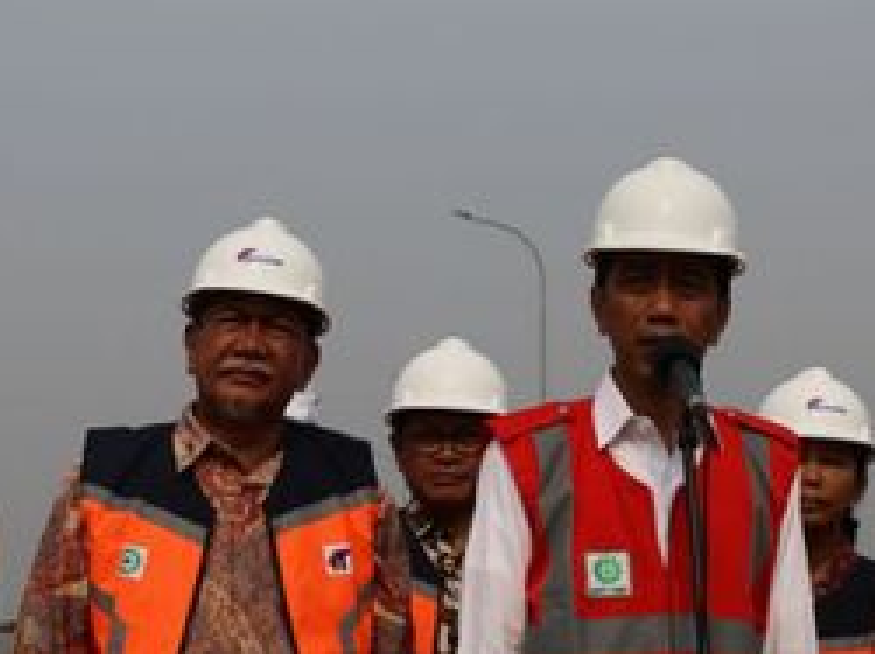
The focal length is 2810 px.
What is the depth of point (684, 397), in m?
4.32
